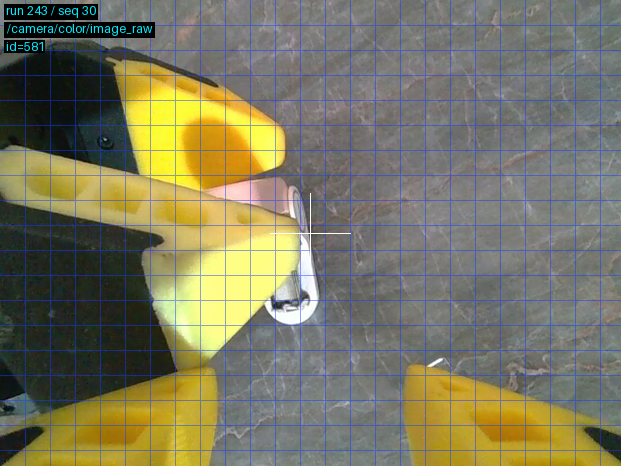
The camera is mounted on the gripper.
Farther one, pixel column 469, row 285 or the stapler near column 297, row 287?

stapler near column 297, row 287

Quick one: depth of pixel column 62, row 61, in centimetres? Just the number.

13.1

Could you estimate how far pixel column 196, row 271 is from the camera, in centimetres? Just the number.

7.5

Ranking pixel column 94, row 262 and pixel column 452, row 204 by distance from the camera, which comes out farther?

pixel column 452, row 204

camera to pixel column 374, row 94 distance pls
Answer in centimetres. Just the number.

20.9

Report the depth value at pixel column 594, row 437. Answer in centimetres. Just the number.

6.1

